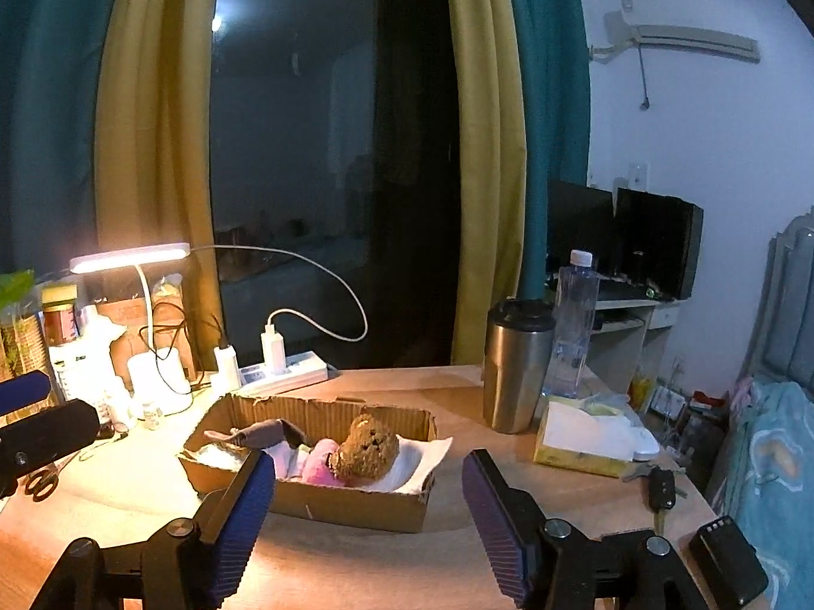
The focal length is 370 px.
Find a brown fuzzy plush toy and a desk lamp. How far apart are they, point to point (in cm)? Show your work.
Brown fuzzy plush toy: at (368, 451), depth ≈ 33.5 cm
Desk lamp: at (157, 373), depth ≈ 51.2 cm
Difference across the image ≈ 33.9 cm
Depth difference = 51.2 - 33.5 = 17.7 cm
Distance = sqrt(difference across the image^2 + depth difference^2) = sqrt(33.9^2 + 17.7^2) = 38.2 cm
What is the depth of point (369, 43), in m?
0.82
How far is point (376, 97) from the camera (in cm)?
89.1
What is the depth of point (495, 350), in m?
0.43
